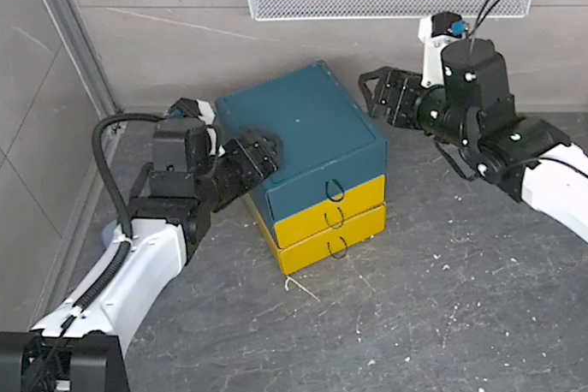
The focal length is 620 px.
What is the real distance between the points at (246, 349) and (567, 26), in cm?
77.4
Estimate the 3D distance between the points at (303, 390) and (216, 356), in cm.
14.0
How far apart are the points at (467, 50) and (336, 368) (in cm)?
50.7
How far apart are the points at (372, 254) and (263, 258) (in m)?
0.181
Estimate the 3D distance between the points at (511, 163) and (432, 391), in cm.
41.8
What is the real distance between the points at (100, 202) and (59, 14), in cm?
33.1
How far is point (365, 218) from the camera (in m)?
0.984
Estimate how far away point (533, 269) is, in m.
1.011
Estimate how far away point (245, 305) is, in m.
0.972
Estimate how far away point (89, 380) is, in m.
0.446
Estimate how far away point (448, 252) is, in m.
1.030
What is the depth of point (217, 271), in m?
1.012
